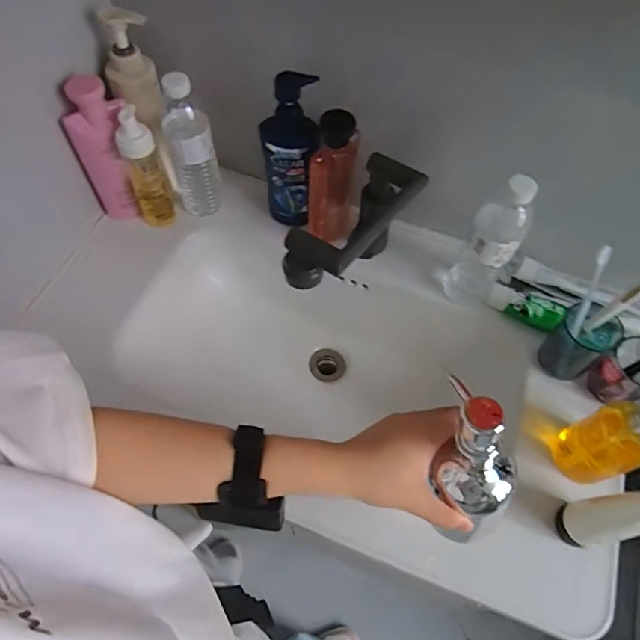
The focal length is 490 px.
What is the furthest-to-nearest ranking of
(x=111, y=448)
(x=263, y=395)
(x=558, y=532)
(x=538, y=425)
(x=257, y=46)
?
(x=263, y=395)
(x=257, y=46)
(x=538, y=425)
(x=558, y=532)
(x=111, y=448)

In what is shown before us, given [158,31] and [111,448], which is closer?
[111,448]

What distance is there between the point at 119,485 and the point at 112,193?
0.517 metres

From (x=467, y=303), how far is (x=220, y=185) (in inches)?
16.78

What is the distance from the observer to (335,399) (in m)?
0.805

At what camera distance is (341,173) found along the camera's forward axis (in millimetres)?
663

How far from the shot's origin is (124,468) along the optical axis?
13.38 inches

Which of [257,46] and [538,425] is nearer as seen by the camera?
[538,425]

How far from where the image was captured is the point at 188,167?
27.33 inches

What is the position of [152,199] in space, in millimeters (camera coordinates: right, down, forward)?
(-248, -179, 733)

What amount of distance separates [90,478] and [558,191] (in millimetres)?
632

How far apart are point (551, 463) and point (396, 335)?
280 mm

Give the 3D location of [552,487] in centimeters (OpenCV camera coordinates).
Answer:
(27.7, 20.0, 58.7)

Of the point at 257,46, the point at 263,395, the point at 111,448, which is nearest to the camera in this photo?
the point at 111,448

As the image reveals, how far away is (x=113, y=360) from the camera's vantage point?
73.5 centimetres

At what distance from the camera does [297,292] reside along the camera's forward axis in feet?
2.549

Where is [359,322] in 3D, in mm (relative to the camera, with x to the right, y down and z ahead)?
(62, 4, 784)

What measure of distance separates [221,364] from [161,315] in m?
0.121

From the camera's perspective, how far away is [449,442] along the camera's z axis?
1.316 feet

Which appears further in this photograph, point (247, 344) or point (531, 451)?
point (247, 344)

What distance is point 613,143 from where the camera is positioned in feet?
1.947

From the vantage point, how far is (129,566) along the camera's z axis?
33.4cm

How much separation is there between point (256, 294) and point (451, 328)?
1.002ft
